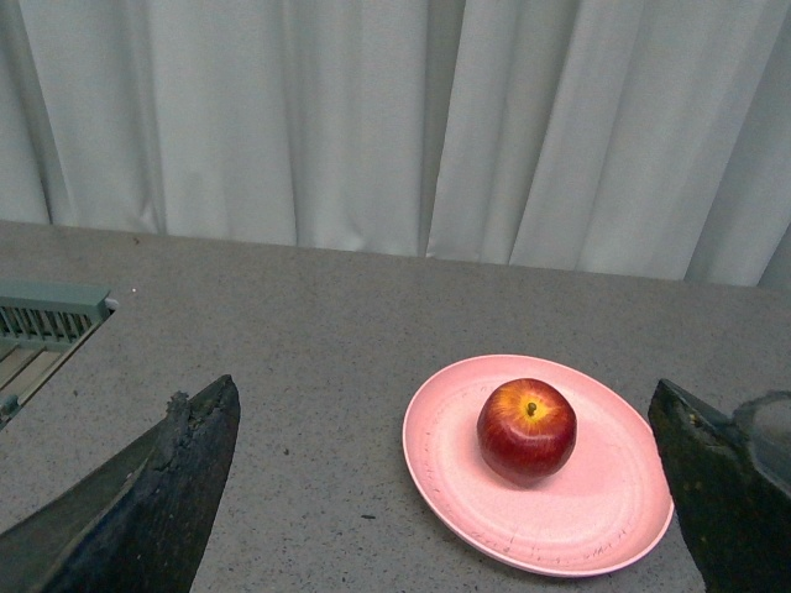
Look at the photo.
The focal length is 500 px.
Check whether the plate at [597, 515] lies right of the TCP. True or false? true
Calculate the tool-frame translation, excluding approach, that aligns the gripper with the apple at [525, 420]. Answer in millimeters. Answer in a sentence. To center the apple at [525, 420] on the tool axis, the gripper moves 92 millimeters right and 202 millimeters down.
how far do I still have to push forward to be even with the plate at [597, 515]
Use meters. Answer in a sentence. For the fingertips to be even with the plate at [597, 515], the arm must advance 0.175 meters.
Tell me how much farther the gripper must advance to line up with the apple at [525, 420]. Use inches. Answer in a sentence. Counting only the direction the gripper points, the apple at [525, 420] is ahead of the jaw tips by 8.1 inches.
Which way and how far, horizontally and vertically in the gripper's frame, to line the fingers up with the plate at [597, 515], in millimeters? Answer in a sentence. To line the gripper up with the plate at [597, 515] in its own frame, it should move 152 millimeters right and 275 millimeters down.
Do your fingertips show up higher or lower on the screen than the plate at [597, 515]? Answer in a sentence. In the picture, the fingertips appear higher than the plate at [597, 515].
